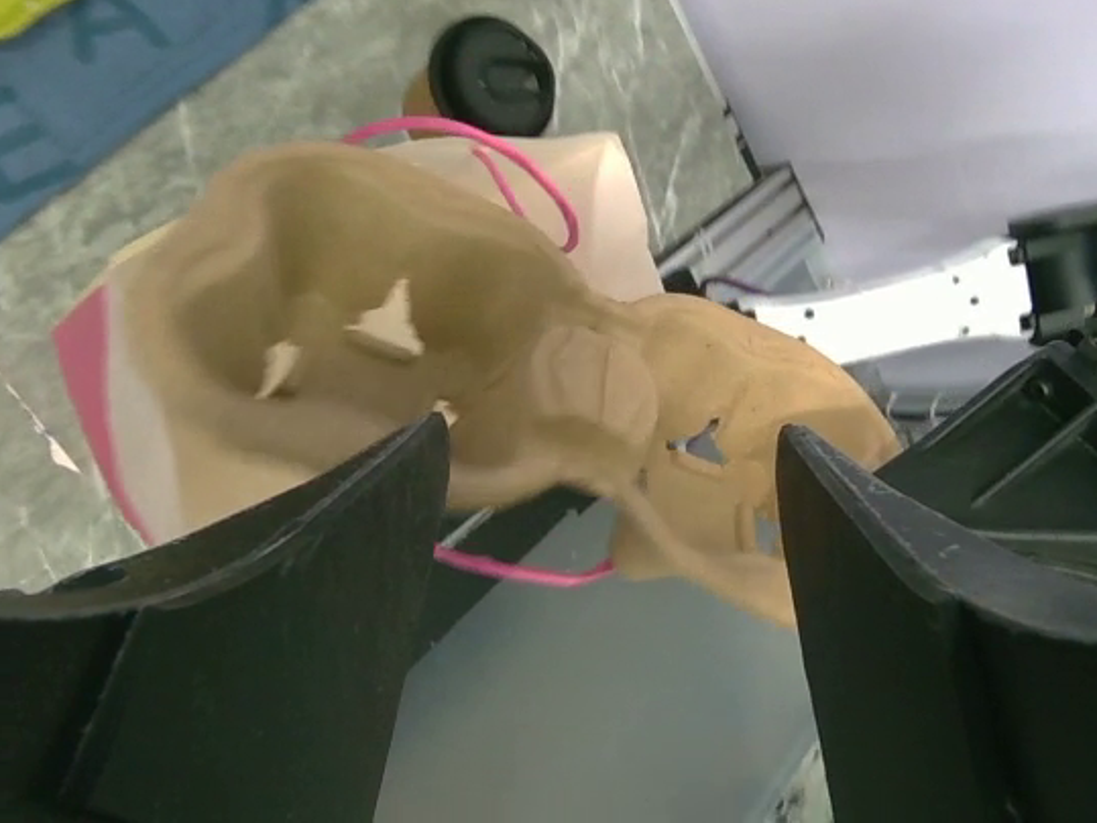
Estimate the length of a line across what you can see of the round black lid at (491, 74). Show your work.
Real span ~ 8.3 cm
Opposite edges: (431, 52), (553, 97)
Apparent span = sqrt((553 - 431)**2 + (97 - 52)**2) = 130 px
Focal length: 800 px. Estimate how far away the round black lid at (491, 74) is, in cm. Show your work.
Depth = focal length * real span / apparent span = 800 * 8.3 / 130 = 51.1 cm
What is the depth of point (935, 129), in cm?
70.7
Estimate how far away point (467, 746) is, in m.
0.574
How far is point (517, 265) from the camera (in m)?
0.218
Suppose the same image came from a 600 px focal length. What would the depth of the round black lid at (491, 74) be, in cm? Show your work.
Depth = focal length * real span / apparent span = 600 * 8.3 / 130 = 38.3 cm
